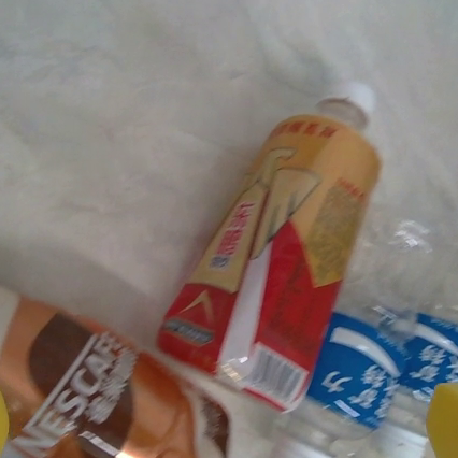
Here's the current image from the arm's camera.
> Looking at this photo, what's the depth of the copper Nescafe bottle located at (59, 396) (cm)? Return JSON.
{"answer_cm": 14.4}
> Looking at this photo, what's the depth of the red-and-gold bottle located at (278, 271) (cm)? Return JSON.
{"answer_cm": 18.2}
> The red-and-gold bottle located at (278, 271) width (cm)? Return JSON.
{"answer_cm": 6.4}
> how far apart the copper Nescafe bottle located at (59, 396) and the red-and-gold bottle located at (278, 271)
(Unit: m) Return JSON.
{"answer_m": 0.098}
